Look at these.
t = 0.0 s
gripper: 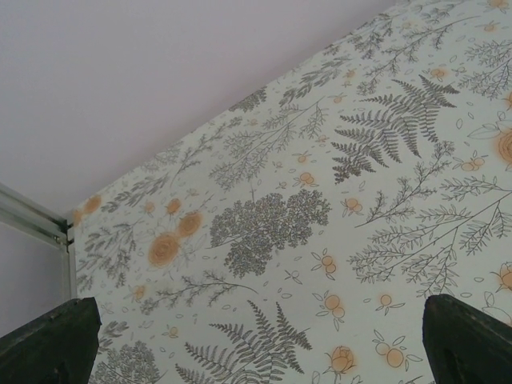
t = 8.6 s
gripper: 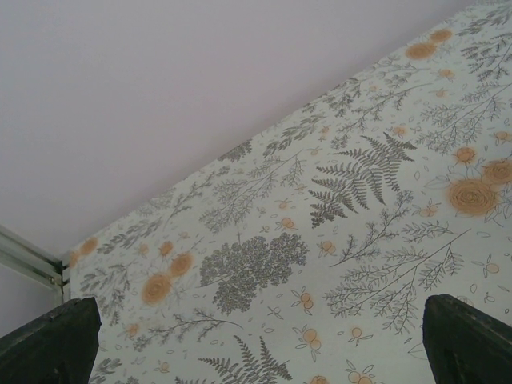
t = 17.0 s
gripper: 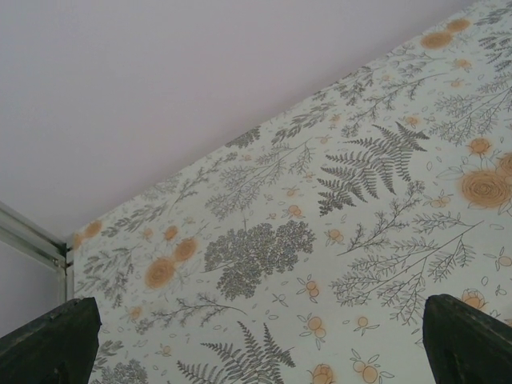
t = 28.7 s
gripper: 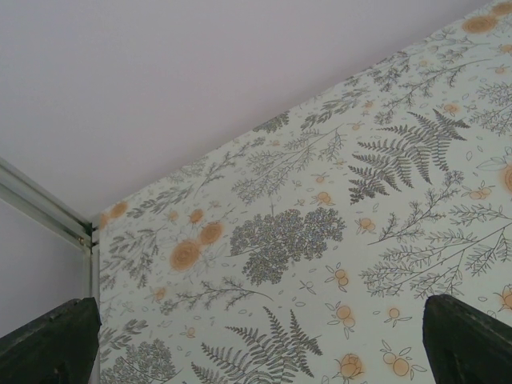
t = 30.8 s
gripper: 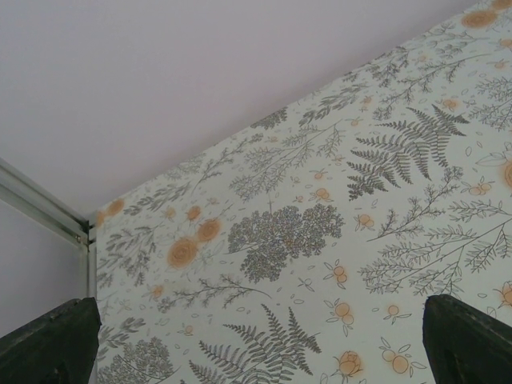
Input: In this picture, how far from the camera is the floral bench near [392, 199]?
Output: ~13.9 inches
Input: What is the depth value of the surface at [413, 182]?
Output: ~14.1 inches
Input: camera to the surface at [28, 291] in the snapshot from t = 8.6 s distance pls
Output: ~18.7 inches
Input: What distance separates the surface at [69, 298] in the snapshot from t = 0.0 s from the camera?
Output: ~16.8 inches
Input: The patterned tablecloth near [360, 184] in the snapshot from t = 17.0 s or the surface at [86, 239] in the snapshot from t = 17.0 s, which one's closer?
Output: the patterned tablecloth near [360, 184] in the snapshot from t = 17.0 s
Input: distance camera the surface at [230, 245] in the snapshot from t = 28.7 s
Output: ~15.7 inches
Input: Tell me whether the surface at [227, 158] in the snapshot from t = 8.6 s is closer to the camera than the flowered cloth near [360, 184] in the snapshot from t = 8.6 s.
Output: nope
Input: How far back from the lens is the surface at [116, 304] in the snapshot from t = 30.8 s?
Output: ~15.8 inches
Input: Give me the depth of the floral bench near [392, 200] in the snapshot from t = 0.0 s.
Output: ~12.5 inches
